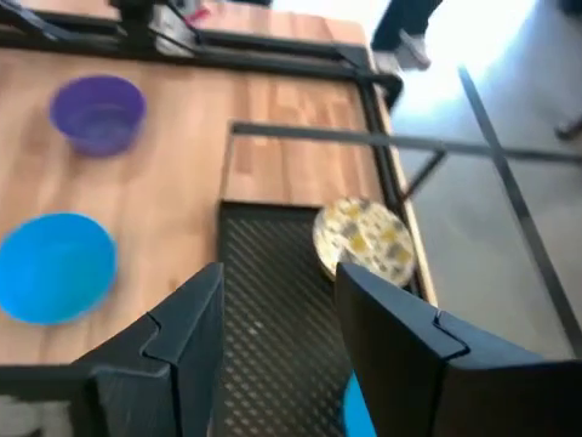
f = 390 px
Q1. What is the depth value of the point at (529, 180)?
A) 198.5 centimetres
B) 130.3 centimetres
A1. A

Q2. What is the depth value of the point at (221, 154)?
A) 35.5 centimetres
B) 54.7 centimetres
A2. B

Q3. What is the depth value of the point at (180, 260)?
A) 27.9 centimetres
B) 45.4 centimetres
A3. B

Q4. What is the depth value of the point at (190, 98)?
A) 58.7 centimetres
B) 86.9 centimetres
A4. A

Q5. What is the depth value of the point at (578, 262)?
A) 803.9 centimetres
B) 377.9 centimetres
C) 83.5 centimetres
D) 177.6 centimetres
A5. D

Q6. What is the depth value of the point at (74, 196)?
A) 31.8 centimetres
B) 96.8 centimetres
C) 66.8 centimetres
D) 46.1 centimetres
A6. D

